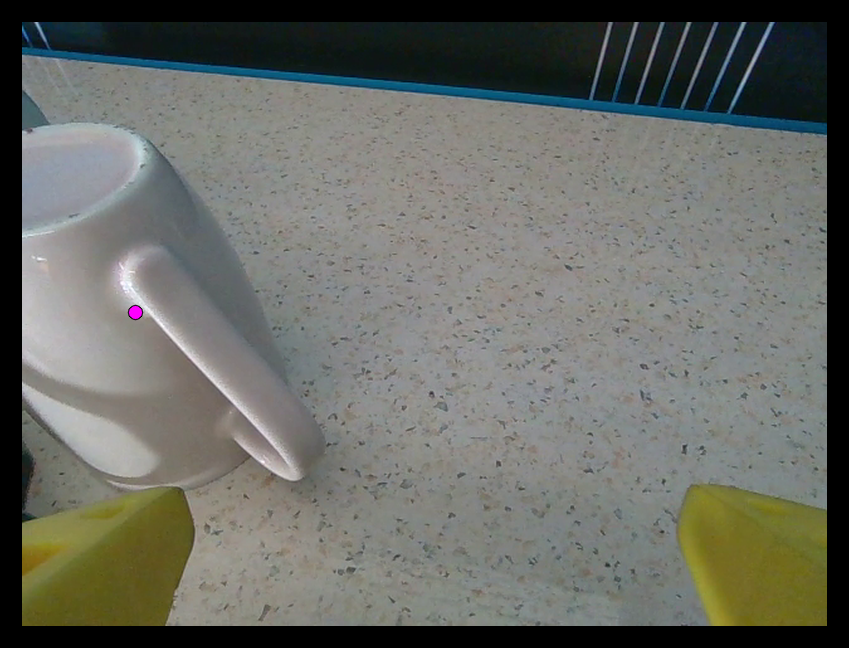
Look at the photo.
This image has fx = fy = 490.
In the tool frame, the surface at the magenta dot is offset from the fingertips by 74 millimetres left, 22 millimetres up and 42 millimetres forward.
